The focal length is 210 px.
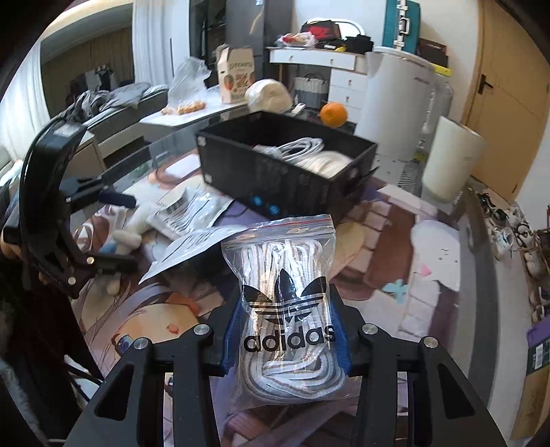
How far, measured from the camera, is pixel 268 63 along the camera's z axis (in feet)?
5.06

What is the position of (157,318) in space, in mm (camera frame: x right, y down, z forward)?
(-102, 64, 138)

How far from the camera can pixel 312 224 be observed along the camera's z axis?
0.465ft

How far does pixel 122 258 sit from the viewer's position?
147 mm

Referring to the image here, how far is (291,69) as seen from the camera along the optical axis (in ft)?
5.82

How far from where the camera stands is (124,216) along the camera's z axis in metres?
0.21

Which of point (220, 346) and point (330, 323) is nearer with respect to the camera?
point (220, 346)

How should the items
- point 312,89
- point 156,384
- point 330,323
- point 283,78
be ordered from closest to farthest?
point 156,384
point 330,323
point 312,89
point 283,78

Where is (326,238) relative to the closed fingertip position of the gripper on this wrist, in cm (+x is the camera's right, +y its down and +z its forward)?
(2.6, -3.7, 0.7)

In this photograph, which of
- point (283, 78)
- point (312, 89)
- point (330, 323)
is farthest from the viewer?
point (283, 78)

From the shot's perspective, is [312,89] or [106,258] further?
[312,89]

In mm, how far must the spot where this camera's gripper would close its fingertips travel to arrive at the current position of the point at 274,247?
32

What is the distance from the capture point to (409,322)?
0.14 metres

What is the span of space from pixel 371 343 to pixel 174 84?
1.28 meters

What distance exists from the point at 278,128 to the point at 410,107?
10.00 inches

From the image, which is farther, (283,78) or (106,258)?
(283,78)

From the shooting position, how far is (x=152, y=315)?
0.456ft

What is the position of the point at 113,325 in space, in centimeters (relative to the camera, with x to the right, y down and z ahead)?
(-14.8, 7.5, 12.5)

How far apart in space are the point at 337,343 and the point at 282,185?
0.13 meters

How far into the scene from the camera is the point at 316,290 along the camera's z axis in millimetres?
105

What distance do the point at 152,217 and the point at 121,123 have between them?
1733mm

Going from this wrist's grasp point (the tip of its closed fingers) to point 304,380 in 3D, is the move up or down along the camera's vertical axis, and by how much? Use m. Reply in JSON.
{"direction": "down", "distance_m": 0.023}

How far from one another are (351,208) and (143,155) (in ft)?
1.34

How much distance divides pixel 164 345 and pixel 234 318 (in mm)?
34

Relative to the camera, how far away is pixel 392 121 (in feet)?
1.04

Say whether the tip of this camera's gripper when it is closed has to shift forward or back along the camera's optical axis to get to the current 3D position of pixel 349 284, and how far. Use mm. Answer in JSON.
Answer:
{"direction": "forward", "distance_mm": 41}

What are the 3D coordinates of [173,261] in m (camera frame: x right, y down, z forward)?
(-0.079, 0.016, 0.134)
